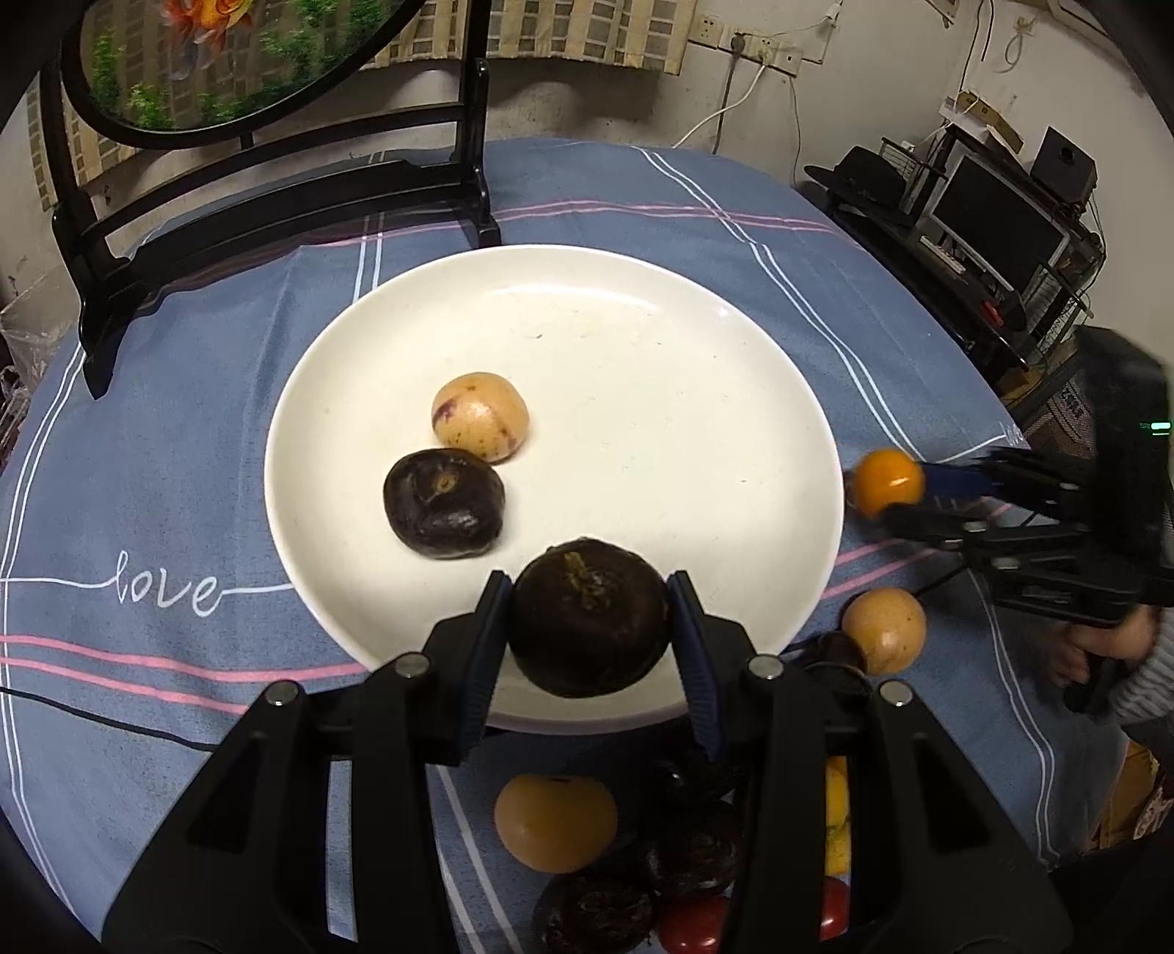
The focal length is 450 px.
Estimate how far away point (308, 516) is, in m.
0.149
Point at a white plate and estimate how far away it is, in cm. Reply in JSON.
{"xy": [679, 442], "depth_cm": 21.6}
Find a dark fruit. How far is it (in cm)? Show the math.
Location: (442, 498)
Edges: (443, 449), (443, 558)
Apparent span = 558 − 449 = 109 px
True span ≈ 4.1 cm
Distance = focal length × true span ÷ apparent span = 450 × 4.1 ÷ 109 = 16.9 cm
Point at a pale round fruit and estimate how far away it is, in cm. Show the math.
Location: (478, 412)
Edges: (435, 397), (527, 431)
Apparent span = √((527 − 435)² + (431 − 397)²) = 98 px
True span ≈ 4.1 cm
Distance = focal length × true span ÷ apparent span = 450 × 4.1 ÷ 98 = 18.8 cm
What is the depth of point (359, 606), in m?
0.135
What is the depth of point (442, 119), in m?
0.244
